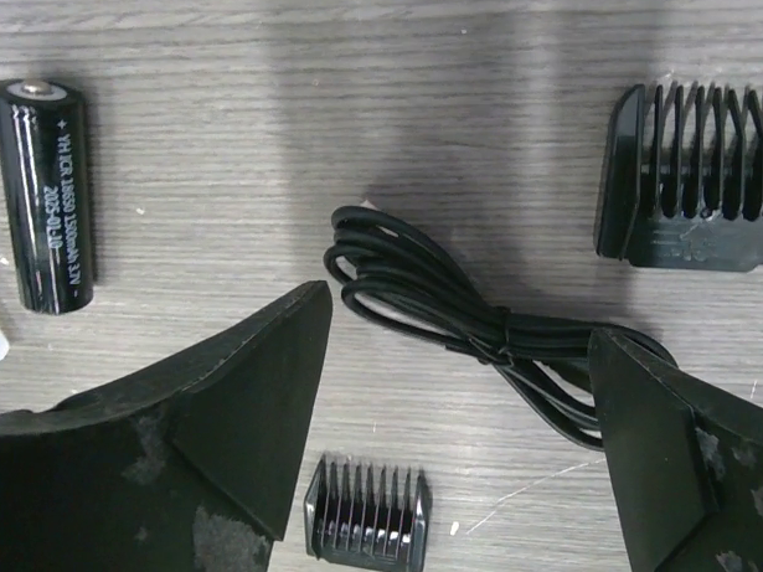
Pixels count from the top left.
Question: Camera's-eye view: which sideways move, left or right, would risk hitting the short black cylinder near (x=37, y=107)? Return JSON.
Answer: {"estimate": "left"}

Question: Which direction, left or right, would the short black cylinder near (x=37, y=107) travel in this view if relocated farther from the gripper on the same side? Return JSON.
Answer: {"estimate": "left"}

